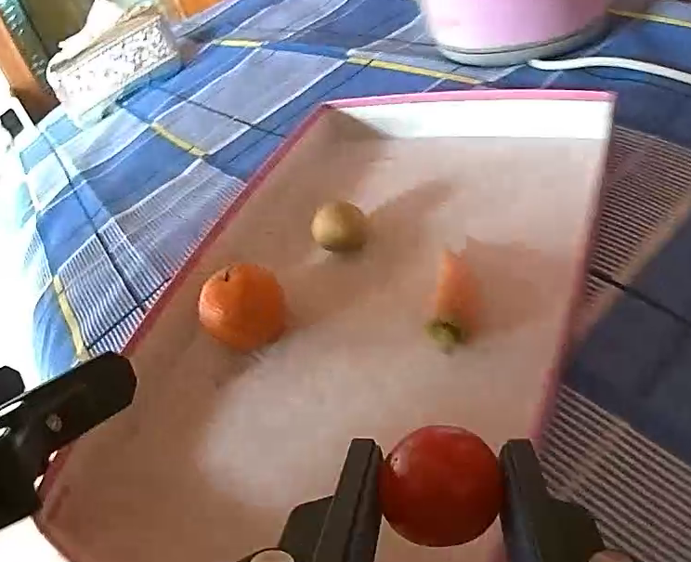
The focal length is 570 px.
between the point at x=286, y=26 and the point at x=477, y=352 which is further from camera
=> The point at x=286, y=26
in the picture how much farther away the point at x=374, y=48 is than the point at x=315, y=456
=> ~11.1 inches
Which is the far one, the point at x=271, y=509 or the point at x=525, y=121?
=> The point at x=525, y=121
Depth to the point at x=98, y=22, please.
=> ~25.5 inches
